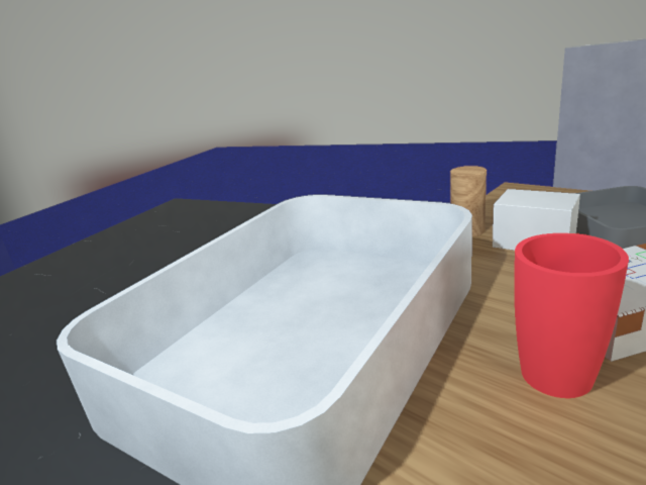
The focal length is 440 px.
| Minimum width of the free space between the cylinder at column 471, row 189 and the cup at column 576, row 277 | 16.8 centimeters |
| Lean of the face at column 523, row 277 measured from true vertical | 1 deg |
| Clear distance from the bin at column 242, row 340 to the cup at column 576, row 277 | 4.2 centimeters |
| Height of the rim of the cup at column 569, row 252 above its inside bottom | 7.1 centimeters |
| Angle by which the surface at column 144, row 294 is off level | 90 deg |
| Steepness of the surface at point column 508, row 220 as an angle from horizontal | 90 deg |
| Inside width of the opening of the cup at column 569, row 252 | 4.1 centimeters |
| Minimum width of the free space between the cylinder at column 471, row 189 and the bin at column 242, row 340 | 6.2 centimeters |
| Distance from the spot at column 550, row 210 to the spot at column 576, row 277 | 17.8 centimeters |
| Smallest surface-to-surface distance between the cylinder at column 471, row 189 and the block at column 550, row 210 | 1.6 centimeters |
